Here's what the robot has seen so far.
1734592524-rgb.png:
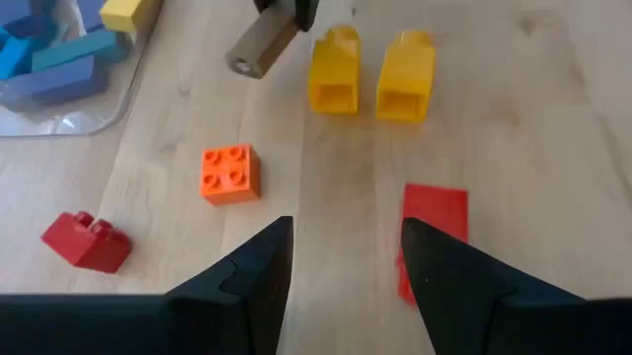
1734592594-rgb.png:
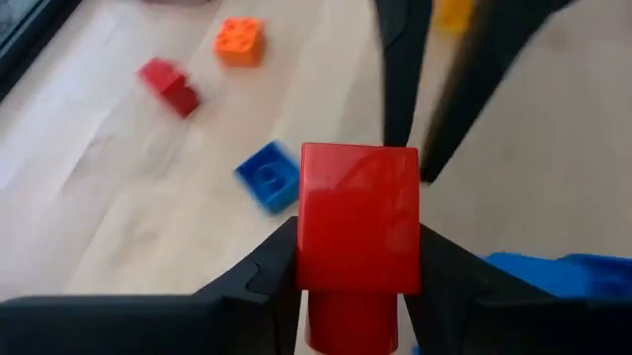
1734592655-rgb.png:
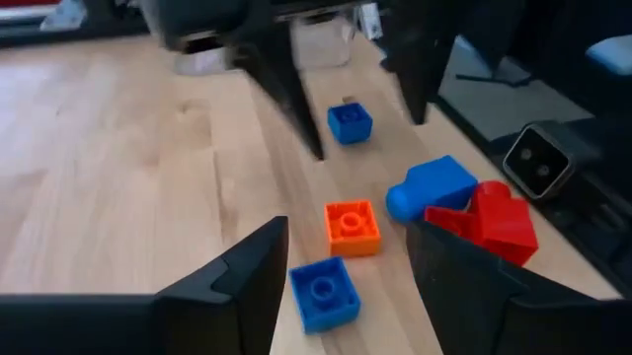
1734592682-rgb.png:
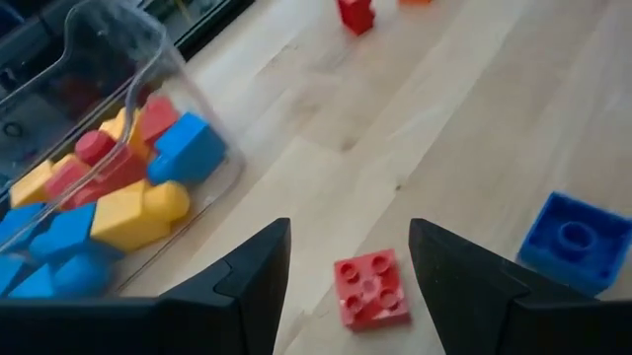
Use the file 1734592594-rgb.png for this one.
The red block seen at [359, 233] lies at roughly 3 inches from the camera.
